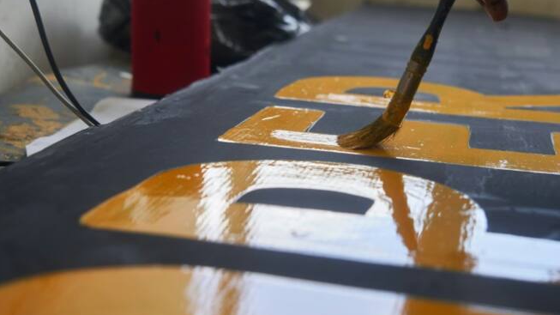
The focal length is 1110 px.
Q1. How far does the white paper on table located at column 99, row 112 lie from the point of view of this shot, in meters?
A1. The white paper on table located at column 99, row 112 sits about 1.074 m away.

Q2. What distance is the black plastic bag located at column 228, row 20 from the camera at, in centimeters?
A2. Its depth is about 137.2 cm.

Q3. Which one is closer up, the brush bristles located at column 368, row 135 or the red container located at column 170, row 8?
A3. The brush bristles is closest.

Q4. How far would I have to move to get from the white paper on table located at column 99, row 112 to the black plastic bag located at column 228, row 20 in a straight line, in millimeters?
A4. About 337 mm apart.

